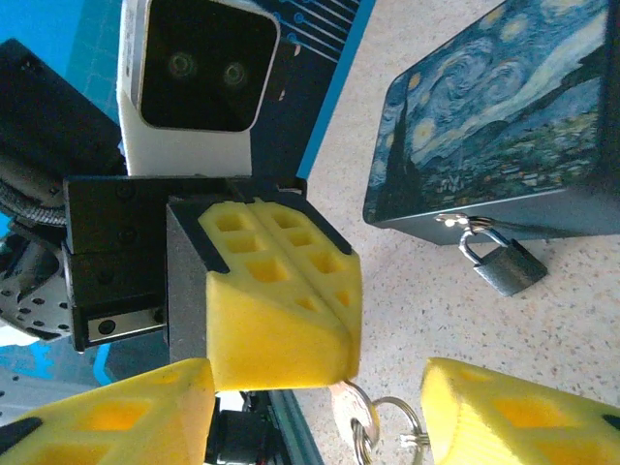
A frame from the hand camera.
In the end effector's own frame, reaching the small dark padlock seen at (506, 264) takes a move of 117 mm right, 46 mm down and 132 mm forward.
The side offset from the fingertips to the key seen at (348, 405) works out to 8 mm right.
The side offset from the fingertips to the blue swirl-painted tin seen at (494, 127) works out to 96 mm right.
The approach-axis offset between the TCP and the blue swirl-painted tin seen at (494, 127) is 140 mm.
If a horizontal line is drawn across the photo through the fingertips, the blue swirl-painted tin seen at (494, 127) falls above it.
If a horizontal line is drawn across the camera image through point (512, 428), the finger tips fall above it.
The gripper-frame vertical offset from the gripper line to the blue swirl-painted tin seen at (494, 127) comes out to 35 mm up.
